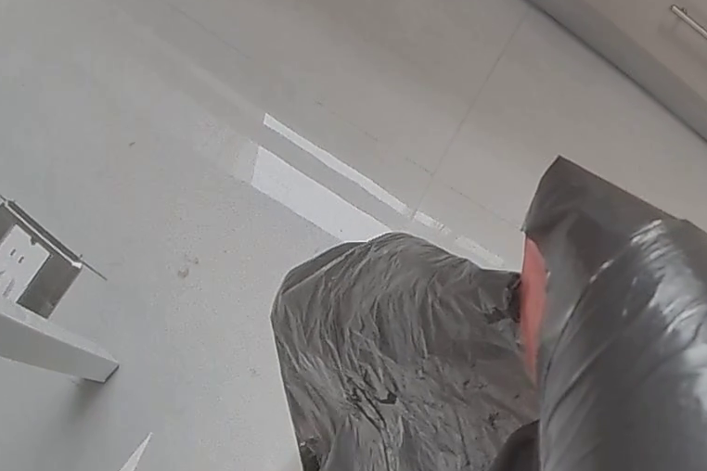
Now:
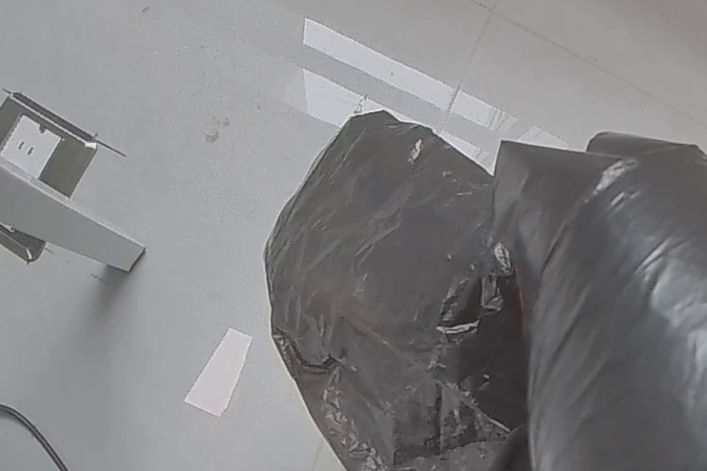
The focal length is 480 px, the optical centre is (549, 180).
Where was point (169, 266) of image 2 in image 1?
[138, 382]
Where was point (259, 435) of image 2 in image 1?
out of view
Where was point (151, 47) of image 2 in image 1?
[135, 181]
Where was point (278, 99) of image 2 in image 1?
[242, 245]
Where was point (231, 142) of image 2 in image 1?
[199, 279]
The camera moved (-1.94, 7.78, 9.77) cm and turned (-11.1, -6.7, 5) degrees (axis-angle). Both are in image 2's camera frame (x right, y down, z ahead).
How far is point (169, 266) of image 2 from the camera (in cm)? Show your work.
Same point in image 1: (138, 382)
Lens distortion: too large to triangulate
Depth ≈ 32.3 cm
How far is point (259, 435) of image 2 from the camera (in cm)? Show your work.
Same point in image 1: out of view, so can't triangulate
Depth ≈ 31.4 cm
